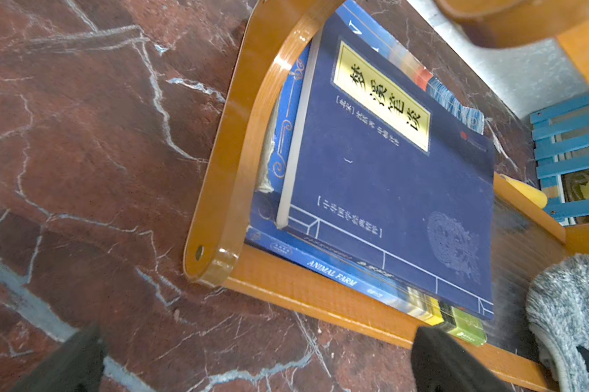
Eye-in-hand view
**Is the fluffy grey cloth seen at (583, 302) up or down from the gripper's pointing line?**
down

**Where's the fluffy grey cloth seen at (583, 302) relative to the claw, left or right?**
right

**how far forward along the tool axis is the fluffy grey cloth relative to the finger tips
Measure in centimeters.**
15.1 cm

